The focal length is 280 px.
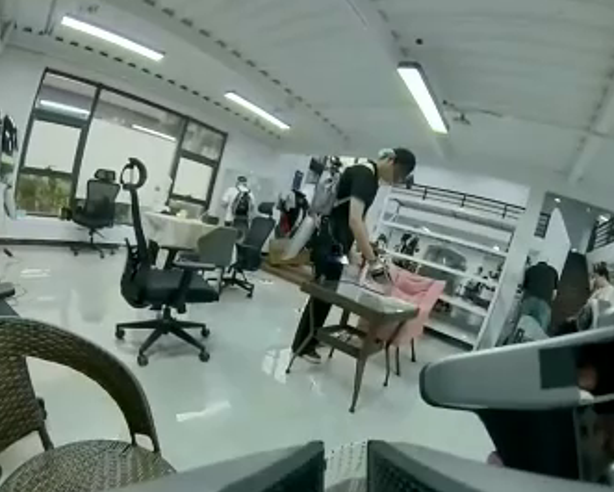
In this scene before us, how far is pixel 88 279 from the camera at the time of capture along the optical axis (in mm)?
2632

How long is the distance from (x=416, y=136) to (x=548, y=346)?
182.68 inches

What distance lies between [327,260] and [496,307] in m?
2.75

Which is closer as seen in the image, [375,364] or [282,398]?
[282,398]

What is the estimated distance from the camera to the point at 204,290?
1681mm

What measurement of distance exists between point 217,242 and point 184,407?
169.3 centimetres

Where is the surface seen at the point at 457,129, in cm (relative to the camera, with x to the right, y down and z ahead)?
(194.3, -164.0, 339.4)

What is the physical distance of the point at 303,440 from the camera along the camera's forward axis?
1102mm

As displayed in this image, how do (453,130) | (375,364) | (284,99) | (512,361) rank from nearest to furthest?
(512,361)
(375,364)
(453,130)
(284,99)

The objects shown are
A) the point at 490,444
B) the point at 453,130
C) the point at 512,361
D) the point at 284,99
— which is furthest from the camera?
the point at 284,99

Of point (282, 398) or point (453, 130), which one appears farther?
point (453, 130)

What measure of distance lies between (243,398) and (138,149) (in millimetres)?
4665

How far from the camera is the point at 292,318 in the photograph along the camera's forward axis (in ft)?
9.57

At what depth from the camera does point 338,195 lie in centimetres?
185.0

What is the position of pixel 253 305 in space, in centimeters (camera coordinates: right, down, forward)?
(-61.0, 65.0, 305.9)

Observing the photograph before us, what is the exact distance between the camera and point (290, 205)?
6.35m

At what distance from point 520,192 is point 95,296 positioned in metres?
5.57

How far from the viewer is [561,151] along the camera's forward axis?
2620 mm

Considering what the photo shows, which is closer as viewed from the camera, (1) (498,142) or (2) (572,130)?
(2) (572,130)

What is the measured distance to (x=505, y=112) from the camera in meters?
2.58

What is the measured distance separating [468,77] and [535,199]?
208.4cm

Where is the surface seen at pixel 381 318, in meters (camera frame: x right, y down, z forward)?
(0.380, 0.366, 1.358)

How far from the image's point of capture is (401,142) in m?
4.53
